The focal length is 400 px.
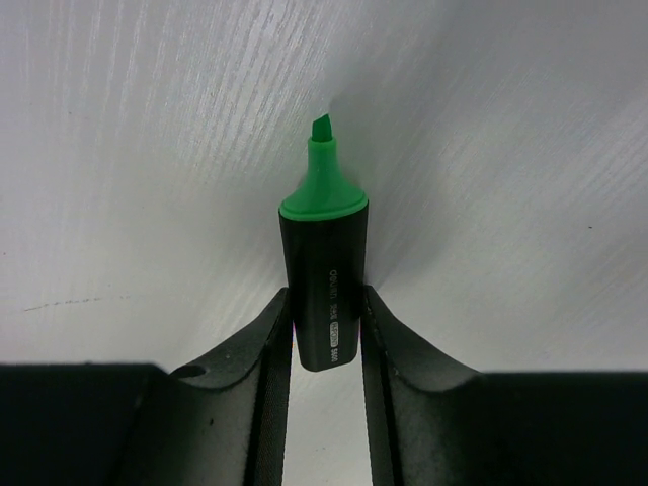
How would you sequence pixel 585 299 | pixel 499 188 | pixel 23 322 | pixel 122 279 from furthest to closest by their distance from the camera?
pixel 23 322 > pixel 122 279 > pixel 585 299 > pixel 499 188

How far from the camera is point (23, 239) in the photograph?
0.156 meters

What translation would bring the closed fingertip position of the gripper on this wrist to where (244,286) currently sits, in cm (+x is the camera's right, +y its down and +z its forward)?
(-3.2, -0.2, 0.7)

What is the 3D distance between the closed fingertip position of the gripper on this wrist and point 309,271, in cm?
2.4

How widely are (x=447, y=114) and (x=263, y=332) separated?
0.077 meters

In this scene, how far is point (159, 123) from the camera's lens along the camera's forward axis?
0.121 metres

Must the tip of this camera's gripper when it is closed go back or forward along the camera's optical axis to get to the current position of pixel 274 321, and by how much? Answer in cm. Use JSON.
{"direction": "back", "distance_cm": 4.1}

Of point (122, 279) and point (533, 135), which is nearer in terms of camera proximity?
point (533, 135)

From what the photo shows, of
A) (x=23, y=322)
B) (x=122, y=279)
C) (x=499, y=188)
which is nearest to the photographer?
(x=499, y=188)

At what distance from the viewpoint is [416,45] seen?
101 mm

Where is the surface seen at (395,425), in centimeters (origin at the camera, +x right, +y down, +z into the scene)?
(1.1, 3.1, 6.7)

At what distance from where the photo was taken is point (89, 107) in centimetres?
12.1

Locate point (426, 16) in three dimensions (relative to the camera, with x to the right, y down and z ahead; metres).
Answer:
(0.024, -0.056, 0.097)

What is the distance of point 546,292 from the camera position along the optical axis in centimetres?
14.1

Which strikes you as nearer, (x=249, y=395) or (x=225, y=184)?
(x=249, y=395)

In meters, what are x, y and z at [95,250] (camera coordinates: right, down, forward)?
(-0.092, 0.002, 0.154)

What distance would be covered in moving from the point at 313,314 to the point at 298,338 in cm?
1.9

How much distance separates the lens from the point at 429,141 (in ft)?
0.377

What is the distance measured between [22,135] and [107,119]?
33 mm

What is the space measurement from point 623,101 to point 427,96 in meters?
0.051

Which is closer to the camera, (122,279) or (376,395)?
(376,395)

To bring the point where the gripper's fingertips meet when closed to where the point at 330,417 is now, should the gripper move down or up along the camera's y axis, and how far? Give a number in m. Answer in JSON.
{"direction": "down", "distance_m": 0.070}

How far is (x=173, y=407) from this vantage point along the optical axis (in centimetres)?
4.4

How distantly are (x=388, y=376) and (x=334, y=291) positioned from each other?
0.058 meters

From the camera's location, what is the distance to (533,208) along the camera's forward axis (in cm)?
12.3

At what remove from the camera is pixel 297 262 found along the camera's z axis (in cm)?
12.9

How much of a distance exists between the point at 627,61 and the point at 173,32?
117mm
